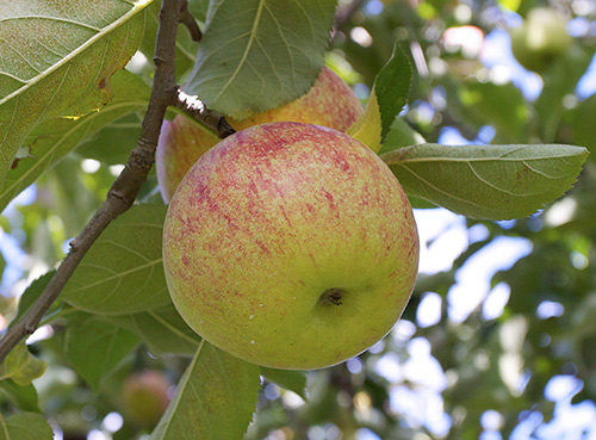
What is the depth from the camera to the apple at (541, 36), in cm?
274.7
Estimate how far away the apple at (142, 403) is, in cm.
283.9
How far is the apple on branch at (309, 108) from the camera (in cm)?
36.7
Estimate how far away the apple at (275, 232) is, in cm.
30.6
